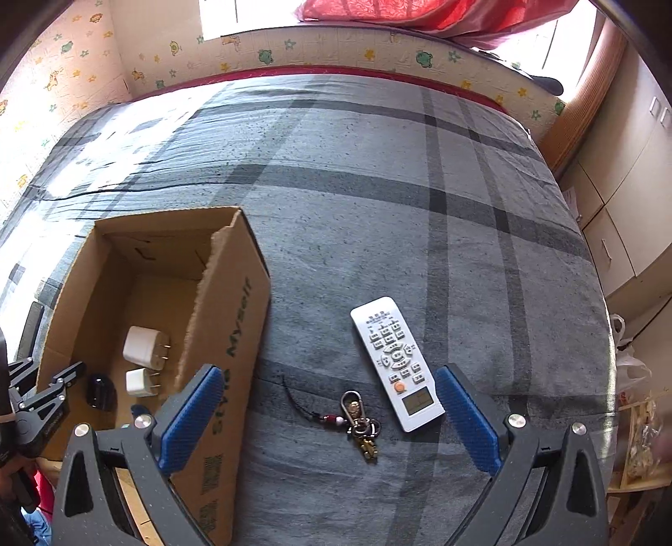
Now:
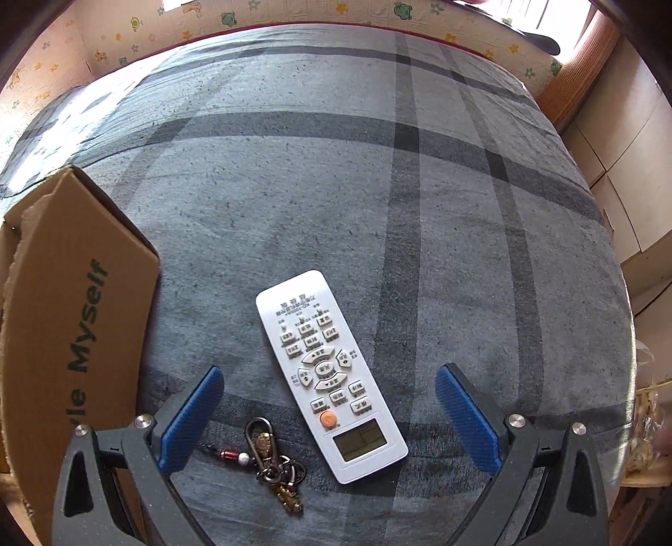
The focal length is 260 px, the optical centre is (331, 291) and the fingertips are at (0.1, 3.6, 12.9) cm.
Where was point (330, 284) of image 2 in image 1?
[397, 306]
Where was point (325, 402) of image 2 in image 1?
[397, 375]
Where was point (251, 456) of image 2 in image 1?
[344, 418]
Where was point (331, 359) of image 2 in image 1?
[401, 349]
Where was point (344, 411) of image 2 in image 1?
[408, 381]
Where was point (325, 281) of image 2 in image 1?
[394, 303]
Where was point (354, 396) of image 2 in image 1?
[414, 372]
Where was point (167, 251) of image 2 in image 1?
[273, 276]
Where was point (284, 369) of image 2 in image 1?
[372, 356]
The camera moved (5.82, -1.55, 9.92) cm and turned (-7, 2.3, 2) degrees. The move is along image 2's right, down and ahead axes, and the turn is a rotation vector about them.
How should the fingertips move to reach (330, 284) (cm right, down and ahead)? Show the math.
Match in image 1: (397, 306)
Lens distortion: small
With the camera's turn undone = (397, 306) rotated by (7, -2.3, -2) degrees = (386, 272)
Parallax in x = 386 - 330 = 56 px
Pixels from centre = 386 - 331 = 55 px
Depth = (focal length × move right - pixels from centre × move ahead) / parallax = (260 × 5.82 - 55 × 9.92) / 56 = (1513.2 - 545.6) / 56 = 967.6 / 56 = 17.3 cm
Right of the camera = (x - centre x) × depth / focal length = (330 - 331) × 17.3 / 260 = -0.1 cm
Down from the camera = (y - centre y) × depth / focal length = (284 - 291) × 17.3 / 260 = -0.5 cm
From the fingertips = (right, down, depth) - fingertips = (-0.1, -0.5, 17.3) - (0.1, 3.6, 12.9) = (-0.2, -4.1, 4.4) cm
If I closed now, would that point be between the fingertips? no
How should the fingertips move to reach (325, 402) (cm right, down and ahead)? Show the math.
Match in image 1: (397, 375)
Lens distortion: small
With the camera's turn undone = (397, 375) rotated by (7, -2.3, -2) degrees = (386, 338)
Parallax in y = 338 - 402 = -64 px
Pixels from centre = 338 - 291 = 47 px
Depth = (focal length × move down - pixels from centre × move ahead) / parallax = (260 × (-1.55) - 47 × 9.92) / (-64) = (-403 - 466.24) / (-64) = -869.24 / (-64) = 13.6 cm
Right of the camera ≈ -0.3 cm
Down from the camera ≈ 6.2 cm
From the fingertips = (right, down, depth) - fingertips = (-0.3, 6.2, 13.6) - (0.1, 3.6, 12.9) = (-0.4, 2.6, 0.7) cm
If I closed now, would that point be between the fingertips? no
